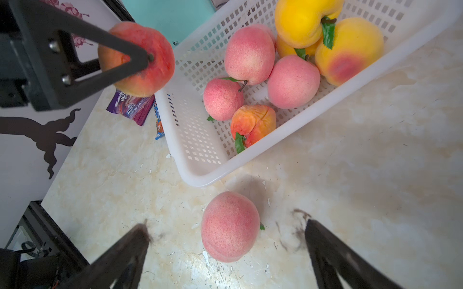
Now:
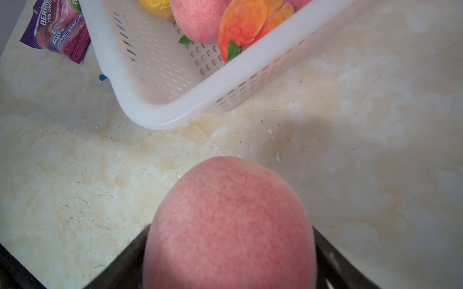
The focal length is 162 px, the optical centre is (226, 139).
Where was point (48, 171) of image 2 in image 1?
[116, 200]
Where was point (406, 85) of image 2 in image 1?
[350, 158]
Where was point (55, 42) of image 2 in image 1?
[129, 112]
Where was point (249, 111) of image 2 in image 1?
[251, 168]
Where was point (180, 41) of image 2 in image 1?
[208, 119]
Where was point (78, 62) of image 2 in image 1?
[141, 125]
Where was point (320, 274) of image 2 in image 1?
on the gripper
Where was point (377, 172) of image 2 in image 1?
[332, 217]
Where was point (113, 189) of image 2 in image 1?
[159, 216]
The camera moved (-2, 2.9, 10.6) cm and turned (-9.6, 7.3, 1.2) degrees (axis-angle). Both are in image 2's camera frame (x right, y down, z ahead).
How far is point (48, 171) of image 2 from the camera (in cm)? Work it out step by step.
Match in image 1: (116, 200)
Lens distortion: small
Without the rotation = (116, 200) rotated by (9.6, -7.3, -1.2) degrees = (91, 178)
Shift in x = 91 − 48 = 43 px
Pixels from centre = 91 − 226 = -135 px
Depth = (focal length × move right − pixels from centre × move ahead) ÷ shift = (162 × (-2) − (-135) × 10.6) ÷ 43 = (-324 − (-1431)) ÷ 43 = 1107 ÷ 43 = 25.7 cm
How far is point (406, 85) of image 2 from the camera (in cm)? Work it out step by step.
Match in image 1: (350, 158)
Lens distortion: small
Without the rotation = (350, 158) rotated by (9.6, -7.3, -1.2) degrees = (320, 128)
Shift in x = 320 − 406 = -86 px
Pixels from centre = 320 − 226 = 94 px
Depth = (focal length × move right − pixels from centre × move ahead) ÷ shift = (162 × (-2) − 94 × 10.6) ÷ (-86) = (-324 − 996.4) ÷ (-86) = -1320.4 ÷ (-86) = 15.4 cm
